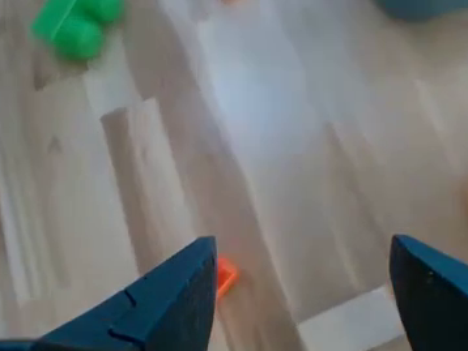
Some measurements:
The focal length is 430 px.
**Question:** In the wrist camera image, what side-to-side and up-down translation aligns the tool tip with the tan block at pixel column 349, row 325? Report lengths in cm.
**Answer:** 3.8 to the right and 11.6 down

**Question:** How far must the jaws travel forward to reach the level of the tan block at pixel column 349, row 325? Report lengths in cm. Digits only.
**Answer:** 11.3

